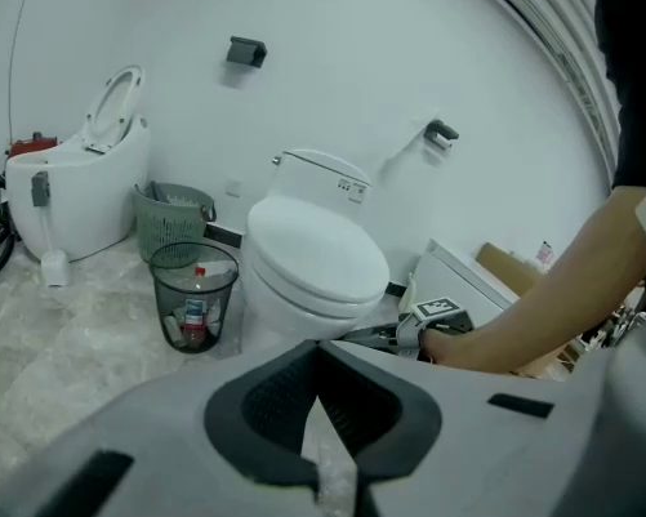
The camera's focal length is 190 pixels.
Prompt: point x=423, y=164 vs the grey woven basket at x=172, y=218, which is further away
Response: The farther one is point x=423, y=164.

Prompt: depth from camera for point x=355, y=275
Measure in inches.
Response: The depth is 13.4 in.

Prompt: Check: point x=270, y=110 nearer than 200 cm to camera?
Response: yes

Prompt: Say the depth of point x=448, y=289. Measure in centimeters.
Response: It's 88.0 cm away.

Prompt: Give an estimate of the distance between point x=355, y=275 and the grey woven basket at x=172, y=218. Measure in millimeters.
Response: I'd say 729 mm.

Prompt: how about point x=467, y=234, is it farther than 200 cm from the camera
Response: no

